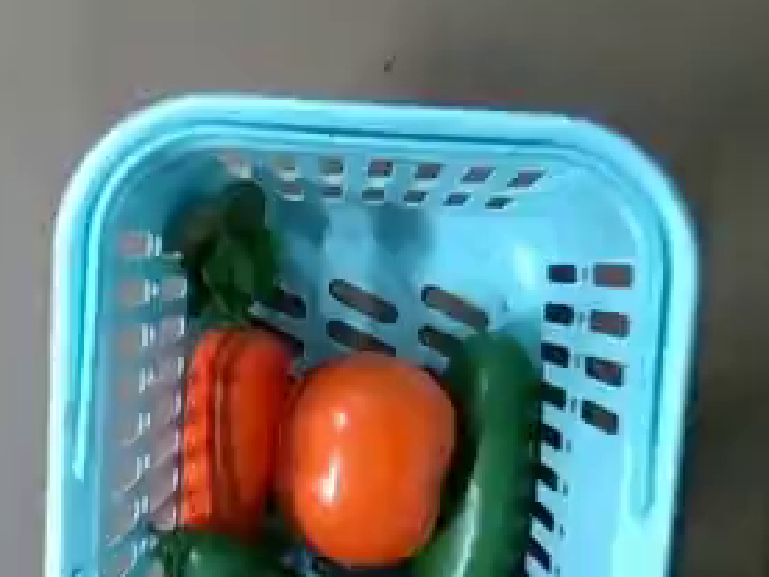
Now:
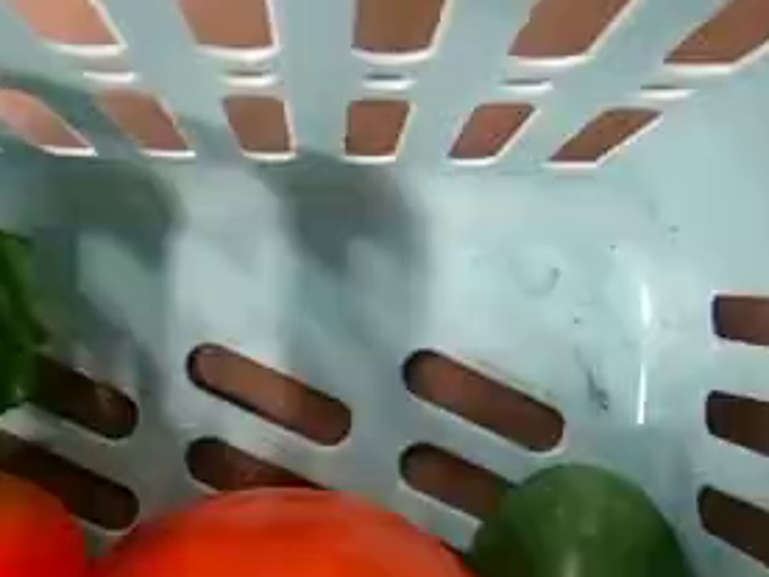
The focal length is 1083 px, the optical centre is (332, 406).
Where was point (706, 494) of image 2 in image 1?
[543, 344]
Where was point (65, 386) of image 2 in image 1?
[276, 294]
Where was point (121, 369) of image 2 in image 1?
[300, 288]
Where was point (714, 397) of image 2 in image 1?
[548, 304]
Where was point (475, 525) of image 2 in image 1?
[446, 361]
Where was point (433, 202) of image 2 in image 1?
[437, 220]
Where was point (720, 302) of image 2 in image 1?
[550, 266]
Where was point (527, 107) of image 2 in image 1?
[468, 195]
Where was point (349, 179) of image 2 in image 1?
[401, 211]
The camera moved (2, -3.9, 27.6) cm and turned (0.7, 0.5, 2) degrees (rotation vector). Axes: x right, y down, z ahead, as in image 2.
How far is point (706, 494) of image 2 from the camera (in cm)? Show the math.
Match in image 1: (543, 344)
Lens distortion: small
Corrected for the turn = (543, 344) rotated by (-0.7, -0.5, -2) degrees = (531, 350)
Parallax in x = 531 - 706 = -175 px
Pixels from centre = 531 - 332 = 199 px
Depth = (focal length · move right - pixels from centre · move ahead) / parallax = (1083 · 2 - 199 · 27.6) / (-175) = (2166 - 5492.4) / (-175) = -3326.4 / (-175) = 19.0 cm
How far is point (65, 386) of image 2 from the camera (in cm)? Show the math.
Match in image 1: (276, 294)
Lens distortion: small
Corrected for the turn = (276, 294) rotated by (-0.7, -0.5, -2) degrees = (263, 309)
Parallax in x = 263 - 65 = 198 px
Pixels from centre = 263 - 332 = -69 px
Depth = (focal length · move right - pixels from centre · move ahead) / parallax = (1083 · 2 - (-69) · 27.6) / 198 = (2166 - (-1904.4)) / 198 = 4070.4 / 198 = 20.6 cm
